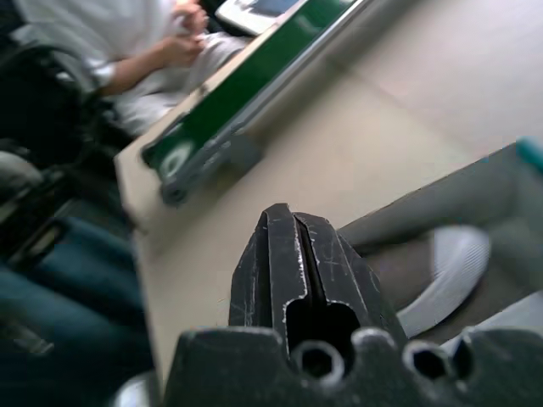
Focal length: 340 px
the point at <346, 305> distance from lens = 6.0 cm
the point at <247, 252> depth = 7.7 cm
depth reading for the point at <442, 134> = 31.1 cm
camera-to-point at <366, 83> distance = 39.7 cm
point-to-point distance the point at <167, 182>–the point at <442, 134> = 28.9 cm
